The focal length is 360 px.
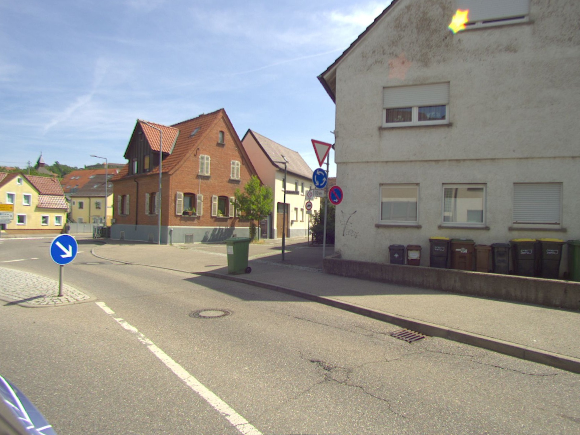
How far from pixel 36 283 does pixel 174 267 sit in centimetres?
509

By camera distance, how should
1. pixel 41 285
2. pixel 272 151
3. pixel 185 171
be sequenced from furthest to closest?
pixel 272 151 > pixel 185 171 > pixel 41 285

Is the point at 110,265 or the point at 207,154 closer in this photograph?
the point at 110,265

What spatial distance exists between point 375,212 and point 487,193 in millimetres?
3267

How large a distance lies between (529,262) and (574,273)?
136 cm

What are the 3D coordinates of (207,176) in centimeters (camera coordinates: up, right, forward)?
(288, -596, 2628)

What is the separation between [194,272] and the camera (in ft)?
41.6

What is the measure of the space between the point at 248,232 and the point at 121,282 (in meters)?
18.7

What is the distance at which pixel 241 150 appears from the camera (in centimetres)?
2856

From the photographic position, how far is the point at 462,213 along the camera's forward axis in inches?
424

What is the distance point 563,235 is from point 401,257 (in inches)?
172

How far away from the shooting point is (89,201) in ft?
186

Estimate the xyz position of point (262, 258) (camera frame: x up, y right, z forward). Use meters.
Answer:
(-1.83, -1.25, 16.69)

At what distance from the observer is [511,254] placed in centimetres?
968

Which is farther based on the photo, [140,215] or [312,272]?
[140,215]

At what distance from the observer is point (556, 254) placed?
9252 mm

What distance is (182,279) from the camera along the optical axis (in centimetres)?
1114

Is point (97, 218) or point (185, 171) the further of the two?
point (97, 218)

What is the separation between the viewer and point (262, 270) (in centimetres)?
1207

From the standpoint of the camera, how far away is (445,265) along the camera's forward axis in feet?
33.0

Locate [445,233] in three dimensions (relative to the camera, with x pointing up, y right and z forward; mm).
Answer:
(-471, 4671, 10703)

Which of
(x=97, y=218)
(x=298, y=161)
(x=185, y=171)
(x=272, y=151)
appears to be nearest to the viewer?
(x=185, y=171)

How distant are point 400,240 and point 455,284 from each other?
11.9 feet
